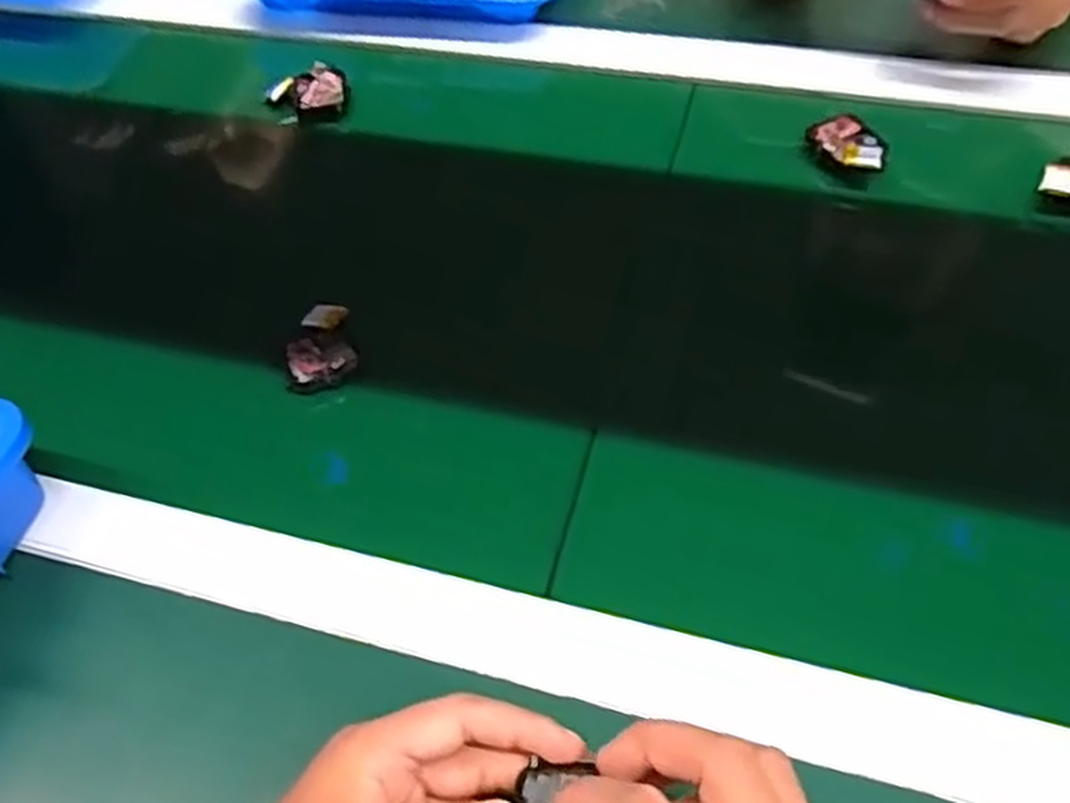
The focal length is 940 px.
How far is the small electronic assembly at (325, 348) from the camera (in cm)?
51.8
